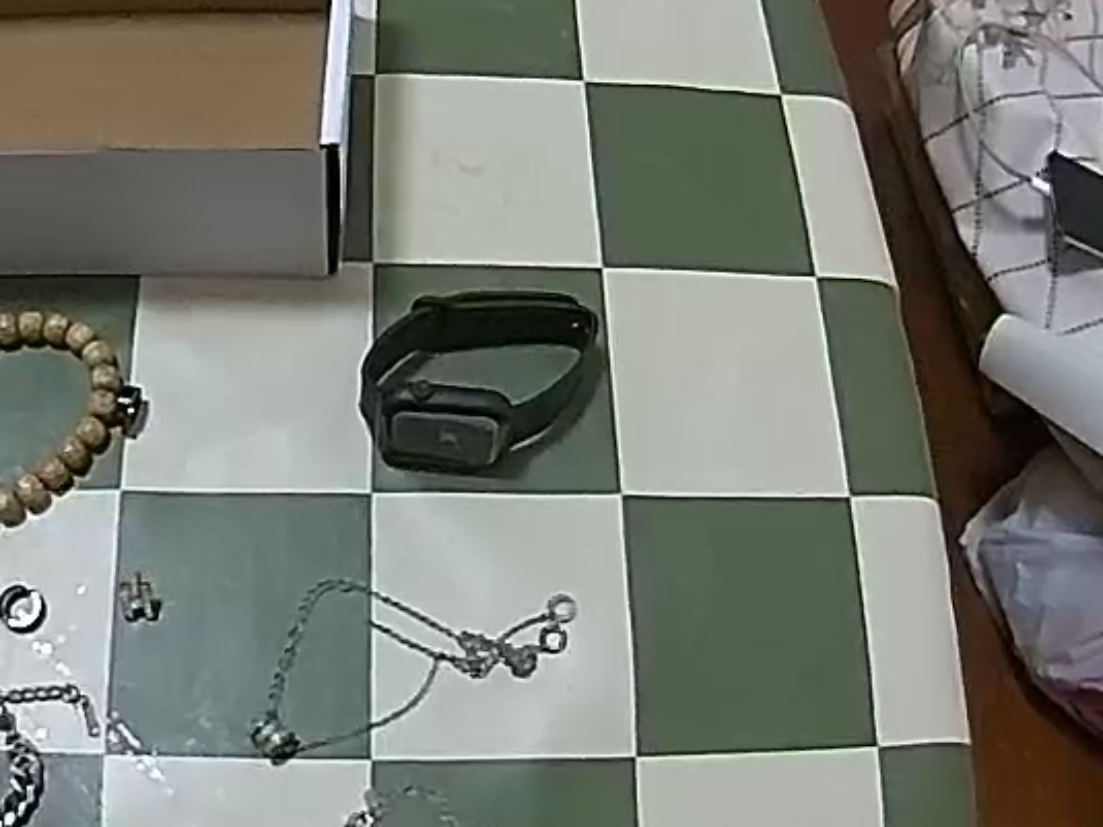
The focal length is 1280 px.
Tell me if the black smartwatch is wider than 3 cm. yes
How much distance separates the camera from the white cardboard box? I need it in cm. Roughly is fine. around 44 cm
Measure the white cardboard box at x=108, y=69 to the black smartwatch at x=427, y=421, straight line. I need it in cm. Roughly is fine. around 19 cm
